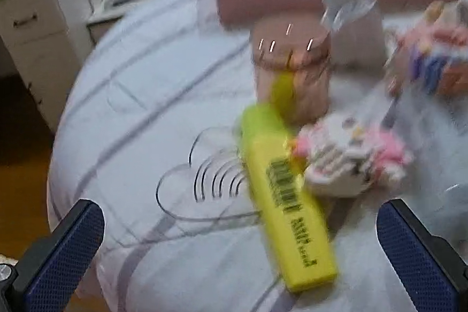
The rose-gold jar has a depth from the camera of 16 centimeters.
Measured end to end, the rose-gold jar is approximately 6 centimeters.
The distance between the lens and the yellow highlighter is 12 centimeters.
